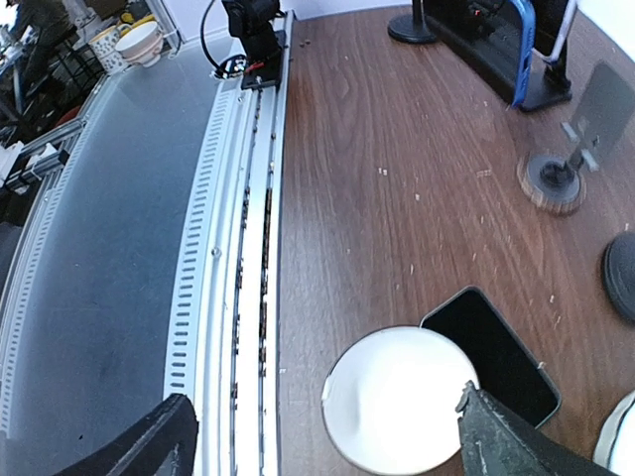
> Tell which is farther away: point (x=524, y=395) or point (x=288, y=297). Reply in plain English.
Point (x=288, y=297) is further away.
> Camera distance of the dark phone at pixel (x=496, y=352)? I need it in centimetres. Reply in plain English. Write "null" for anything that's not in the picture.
26.1 cm.
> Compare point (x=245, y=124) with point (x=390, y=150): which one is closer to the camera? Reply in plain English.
Point (x=390, y=150) is in front.
